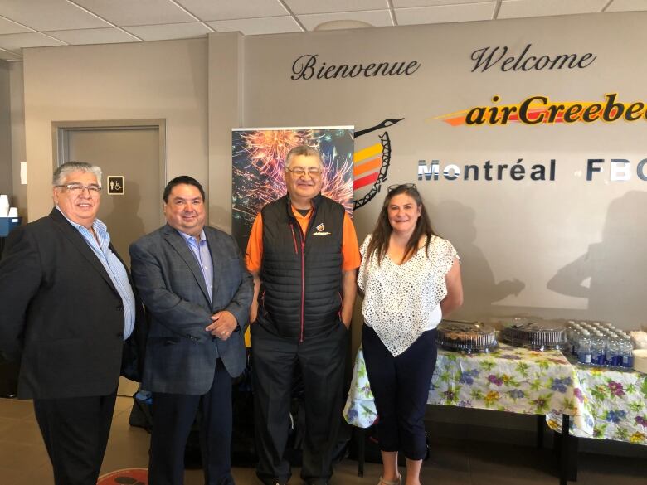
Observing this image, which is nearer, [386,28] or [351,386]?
[351,386]

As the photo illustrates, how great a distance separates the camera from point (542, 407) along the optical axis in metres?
2.39

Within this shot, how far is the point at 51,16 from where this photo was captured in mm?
3086

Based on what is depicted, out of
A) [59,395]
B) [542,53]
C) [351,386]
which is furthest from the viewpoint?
[542,53]

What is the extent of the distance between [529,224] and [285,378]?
1.87m

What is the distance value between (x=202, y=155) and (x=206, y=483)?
7.38ft

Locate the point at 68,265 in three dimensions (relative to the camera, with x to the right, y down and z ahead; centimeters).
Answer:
(-95, 9, 176)

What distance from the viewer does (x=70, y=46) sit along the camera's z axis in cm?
366

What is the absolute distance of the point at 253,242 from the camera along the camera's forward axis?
2.36m

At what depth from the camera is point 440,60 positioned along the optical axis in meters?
3.12

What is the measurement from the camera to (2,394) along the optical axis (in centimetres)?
356

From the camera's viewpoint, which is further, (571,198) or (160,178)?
(160,178)

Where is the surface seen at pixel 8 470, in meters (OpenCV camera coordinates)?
(-1.75, 1.27, 2.61)

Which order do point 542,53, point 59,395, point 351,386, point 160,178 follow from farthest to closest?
point 160,178 > point 542,53 > point 351,386 > point 59,395

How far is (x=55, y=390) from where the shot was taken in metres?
1.75

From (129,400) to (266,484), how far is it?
5.46ft

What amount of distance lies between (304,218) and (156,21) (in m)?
1.89

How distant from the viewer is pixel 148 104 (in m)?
3.59

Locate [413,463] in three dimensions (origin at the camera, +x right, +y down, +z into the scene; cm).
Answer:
(43, 106, 225)

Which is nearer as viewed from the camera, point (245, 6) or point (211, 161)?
point (245, 6)

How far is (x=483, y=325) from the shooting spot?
9.18ft

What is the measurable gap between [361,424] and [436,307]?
30.5 inches

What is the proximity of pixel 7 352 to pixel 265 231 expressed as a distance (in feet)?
3.80
